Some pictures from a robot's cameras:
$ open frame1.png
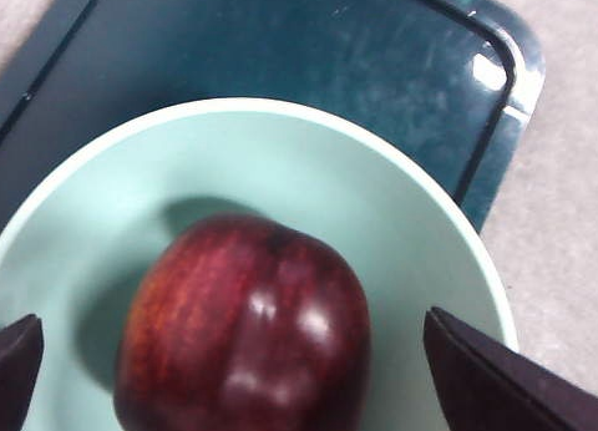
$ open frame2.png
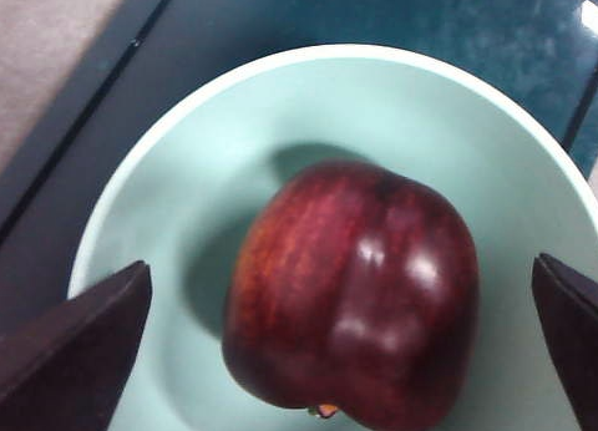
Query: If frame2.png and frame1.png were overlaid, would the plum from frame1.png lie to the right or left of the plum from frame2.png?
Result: Left.
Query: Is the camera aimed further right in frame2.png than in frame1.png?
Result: No.
